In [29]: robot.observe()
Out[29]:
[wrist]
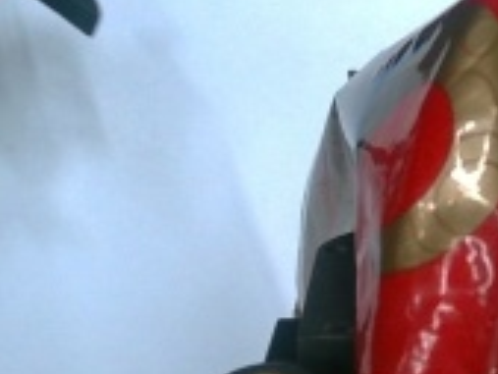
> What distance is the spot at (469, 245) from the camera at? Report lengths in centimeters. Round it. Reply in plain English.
Depth: 6 cm.
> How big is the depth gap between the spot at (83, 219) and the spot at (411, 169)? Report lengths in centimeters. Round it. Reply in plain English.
The spot at (83, 219) sits 28 cm further back.
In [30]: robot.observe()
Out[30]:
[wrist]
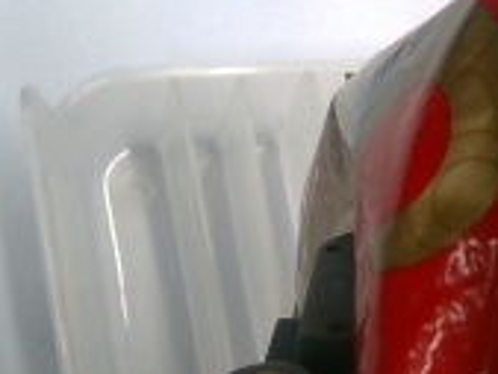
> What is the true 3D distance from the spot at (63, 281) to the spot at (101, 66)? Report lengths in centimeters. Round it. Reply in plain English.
I'd say 9 cm.
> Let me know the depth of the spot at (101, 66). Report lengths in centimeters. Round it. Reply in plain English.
The spot at (101, 66) sits about 29 cm away.
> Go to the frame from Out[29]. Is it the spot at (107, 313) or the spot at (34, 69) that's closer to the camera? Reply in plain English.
The closer one is the spot at (107, 313).
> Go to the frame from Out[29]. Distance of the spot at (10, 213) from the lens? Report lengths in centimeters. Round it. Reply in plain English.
Around 35 cm.
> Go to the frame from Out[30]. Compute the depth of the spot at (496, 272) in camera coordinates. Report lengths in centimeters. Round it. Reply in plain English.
6 cm.
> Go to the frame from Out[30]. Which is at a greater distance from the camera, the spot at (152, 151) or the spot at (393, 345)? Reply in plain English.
I'd go with the spot at (152, 151).
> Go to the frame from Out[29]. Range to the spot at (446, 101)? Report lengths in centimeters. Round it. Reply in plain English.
7 cm or so.
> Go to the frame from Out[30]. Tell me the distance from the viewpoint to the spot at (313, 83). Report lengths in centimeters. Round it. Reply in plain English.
Depth: 25 cm.
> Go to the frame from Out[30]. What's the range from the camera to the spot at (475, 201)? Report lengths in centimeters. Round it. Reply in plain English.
That's 6 cm.
